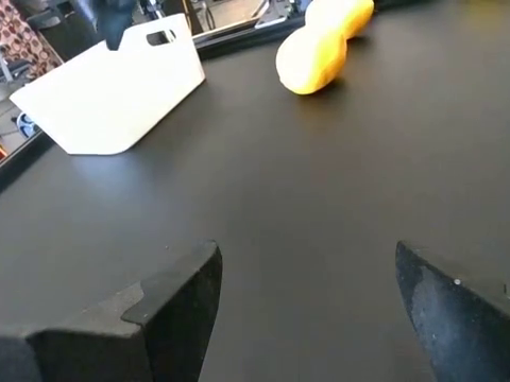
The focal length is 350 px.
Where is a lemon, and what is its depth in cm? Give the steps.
Position in the image: (312, 51)
Opposite edges: (275, 60), (344, 60)
Span in the image = 344 - 275 = 69 px
Actual span: about 6.4 cm
Depth = focal length * actual span / span in the image = 350 * 6.4 / 69 = 32.5 cm
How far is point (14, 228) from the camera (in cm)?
32.0
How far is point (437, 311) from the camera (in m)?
0.083
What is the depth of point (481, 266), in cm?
15.1
